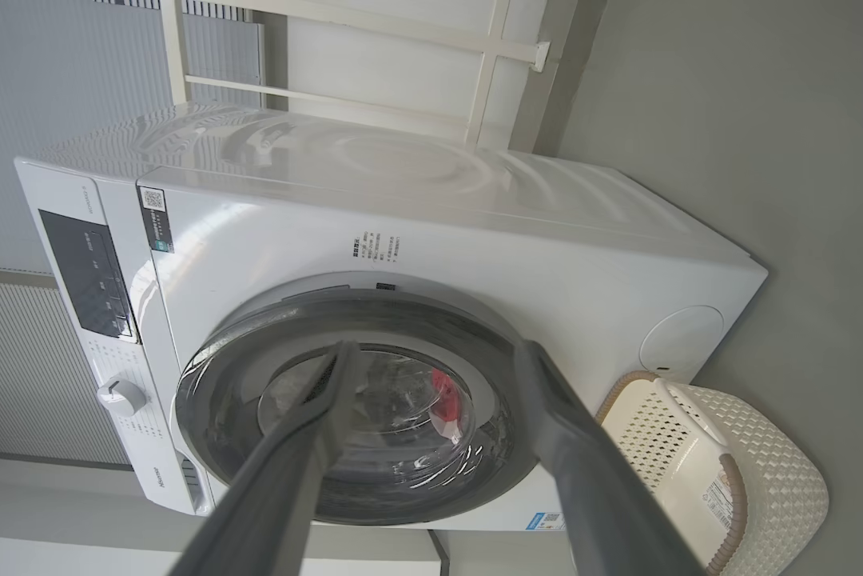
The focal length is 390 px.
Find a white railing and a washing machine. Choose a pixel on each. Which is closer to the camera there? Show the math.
White railing: pixel (487, 45), depth ≈ 95.4 cm
Washing machine: pixel (260, 234), depth ≈ 37.2 cm
Depths: 37.2 < 95.4
Closer to the camera: washing machine
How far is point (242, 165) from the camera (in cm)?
40.2
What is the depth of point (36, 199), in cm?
35.5
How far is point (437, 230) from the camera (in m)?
0.376
